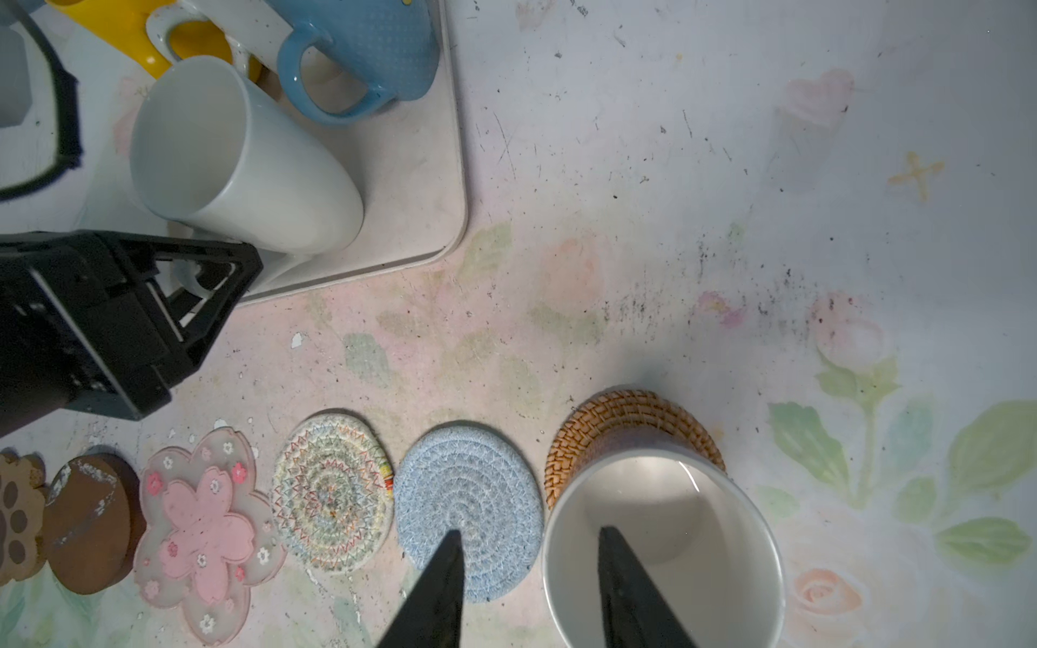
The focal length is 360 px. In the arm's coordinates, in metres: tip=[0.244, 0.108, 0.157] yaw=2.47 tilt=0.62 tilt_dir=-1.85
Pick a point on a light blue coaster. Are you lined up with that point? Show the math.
Light blue coaster: at (466, 484)
Where the gripper would land if it went straight down: (581, 446)
Gap right in the picture ~ -0.078 m
Gap up in the picture ~ -0.026 m
Picture right, in the arm's axes = (cos(yaw), sin(yaw)) = (cos(2.47), sin(2.47)) = (-0.783, 0.622)
Picture up, in the arm's axes = (-sin(yaw), cos(yaw)) = (-0.622, -0.783)
Move = gap right * picture right + gap up * picture up = -0.078 * (-0.783, 0.622) + (-0.026) * (-0.622, -0.783) = (0.077, -0.028) m
New position = tip + move = (0.244, 0.108) + (0.077, -0.028) = (0.321, 0.080) m
Length of the move = sqrt(0.077**2 + (-0.028)**2) = 0.082 m
Lined up (within 0.02 m)? 0.082 >= 0.02, so no
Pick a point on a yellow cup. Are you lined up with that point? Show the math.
Yellow cup: at (116, 19)
Where the gripper would land if it went straight down: (581, 446)
Gap right in the picture ~ -0.274 m
Gap up in the picture ~ 0.251 m
Picture right, in the arm's axes = (cos(yaw), sin(yaw)) = (cos(2.47), sin(2.47)) = (-0.783, 0.622)
Picture up, in the arm's axes = (-sin(yaw), cos(yaw)) = (-0.622, -0.783)
Move = gap right * picture right + gap up * picture up = -0.274 * (-0.783, 0.622) + 0.251 * (-0.622, -0.783) = (0.058, -0.367) m
New position = tip + move = (0.244, 0.108) + (0.058, -0.367) = (0.302, -0.259) m
Length of the move = sqrt(0.058**2 + (-0.367)**2) = 0.372 m
Lined up (within 0.02 m)? 0.372 >= 0.02, so no
